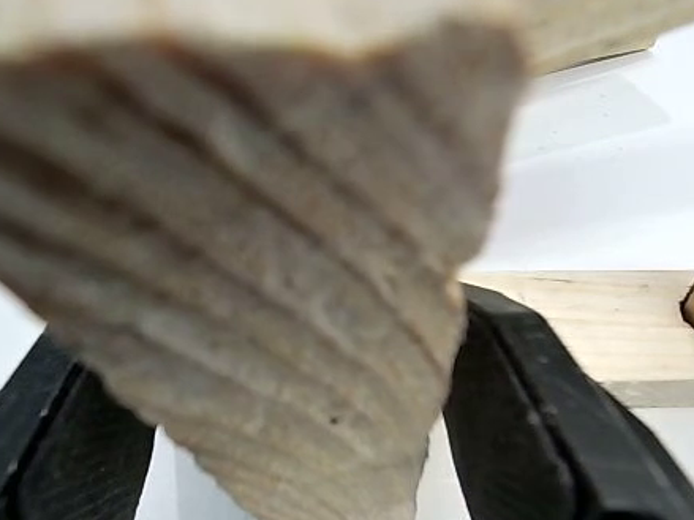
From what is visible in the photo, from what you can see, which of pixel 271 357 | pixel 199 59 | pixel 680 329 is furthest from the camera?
pixel 680 329

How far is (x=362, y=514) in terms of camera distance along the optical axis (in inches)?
3.37

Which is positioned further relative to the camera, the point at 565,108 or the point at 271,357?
the point at 565,108

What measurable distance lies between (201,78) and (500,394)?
5.4cm

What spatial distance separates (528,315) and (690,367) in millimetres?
84

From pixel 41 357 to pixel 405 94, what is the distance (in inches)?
2.26

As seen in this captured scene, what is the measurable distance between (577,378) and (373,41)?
5.0 cm

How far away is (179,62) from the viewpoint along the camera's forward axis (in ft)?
0.112

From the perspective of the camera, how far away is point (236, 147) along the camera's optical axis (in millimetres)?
39

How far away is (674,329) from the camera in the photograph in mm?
132

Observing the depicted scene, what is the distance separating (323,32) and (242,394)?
4.0 centimetres

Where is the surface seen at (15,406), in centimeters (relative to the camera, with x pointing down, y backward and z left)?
(1.8, -5.5, 4.1)

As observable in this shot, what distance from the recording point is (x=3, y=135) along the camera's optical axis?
34 millimetres

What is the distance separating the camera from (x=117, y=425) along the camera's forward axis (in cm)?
6.7

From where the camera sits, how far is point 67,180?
1.47 inches

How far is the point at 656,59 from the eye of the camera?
27.8 centimetres

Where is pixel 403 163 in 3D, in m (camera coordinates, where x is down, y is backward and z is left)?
(-0.009, -0.044, -0.005)

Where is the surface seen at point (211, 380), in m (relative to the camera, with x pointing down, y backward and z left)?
(0.014, -0.054, 0.016)

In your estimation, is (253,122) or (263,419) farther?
(263,419)

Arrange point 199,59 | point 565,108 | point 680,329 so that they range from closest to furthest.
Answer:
point 199,59
point 680,329
point 565,108

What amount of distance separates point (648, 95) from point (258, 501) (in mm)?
275

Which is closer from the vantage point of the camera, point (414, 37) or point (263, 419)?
point (414, 37)

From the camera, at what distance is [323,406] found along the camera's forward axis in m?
0.060
